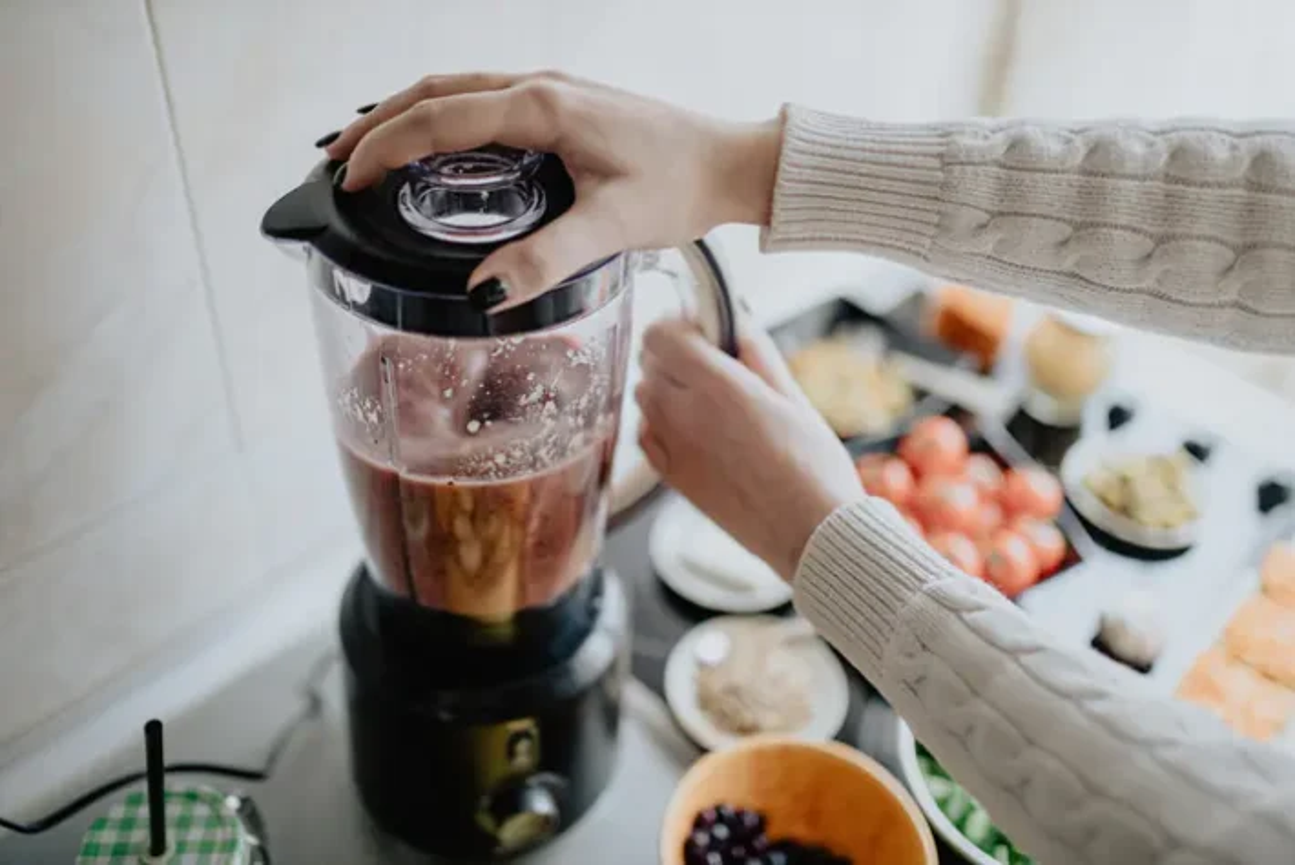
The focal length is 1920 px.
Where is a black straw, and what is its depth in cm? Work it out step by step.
Location: (155, 787)
Opposite edges: (154, 719), (157, 854)
Size in the image = √((157 - 154)² + (854 - 719)²) = 135 px
Actual size ≈ 6.8 cm
Distance from the camera = focal length × actual size / size in the image = 1920 × 6.8 / 135 = 96.7 cm
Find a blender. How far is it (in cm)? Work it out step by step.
Location: (475, 491)
Opposite edges: (458, 157), (497, 853)
Size in the image = √((497 - 458)² + (853 - 157)²) = 697 px
Actual size ≈ 36.2 cm
Distance from the camera = focal length × actual size / size in the image = 1920 × 36.2 / 697 = 99.7 cm
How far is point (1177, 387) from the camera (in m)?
1.481
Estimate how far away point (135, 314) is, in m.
1.017
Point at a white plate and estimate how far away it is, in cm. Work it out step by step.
Location: (717, 738)
Opposite edges: (666, 683), (849, 694)
Size in the image = √((849 - 666)² + (694 - 683)²) = 183 px
Actual size ≈ 11.3 cm
Distance from the camera = focal length × actual size / size in the image = 1920 × 11.3 / 183 = 118.6 cm
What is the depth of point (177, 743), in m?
1.144
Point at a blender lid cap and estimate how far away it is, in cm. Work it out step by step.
Location: (433, 238)
Opposite edges: (261, 230), (604, 260)
Size in the image = √((604 - 261)² + (260 - 230)²) = 344 px
Actual size ≈ 16.1 cm
Distance from the camera = focal length × actual size / size in the image = 1920 × 16.1 / 344 = 89.9 cm
